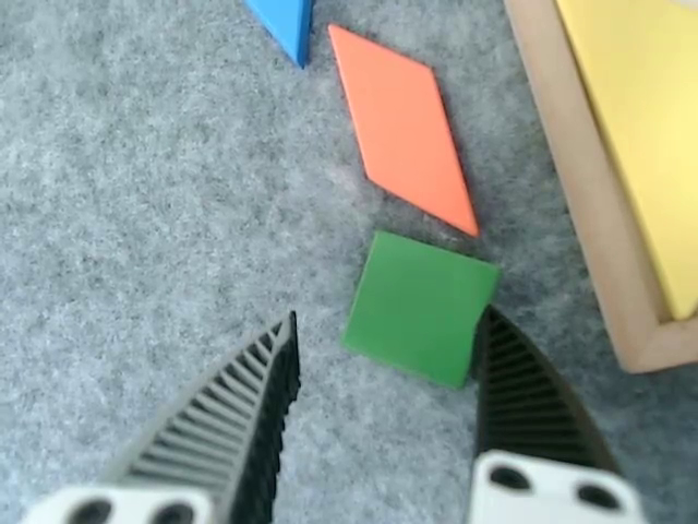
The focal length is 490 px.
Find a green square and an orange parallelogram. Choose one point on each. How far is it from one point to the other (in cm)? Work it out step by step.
Green square: pixel (422, 299), depth ≈ 13.5 cm
Orange parallelogram: pixel (396, 106), depth ≈ 13.9 cm
Offset in the image plane ≈ 5.5 cm
Depth offset = 13.9 − 13.5 = 0.4 cm
Straight-line distance = √(offset in the image plane² + depth offset²) = √(5.5² + 0.4²) = 5.5 cm
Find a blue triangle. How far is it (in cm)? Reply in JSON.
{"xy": [285, 16], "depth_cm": 14.9}
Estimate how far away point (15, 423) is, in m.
0.18
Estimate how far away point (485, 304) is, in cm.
13.1
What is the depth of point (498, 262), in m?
0.14
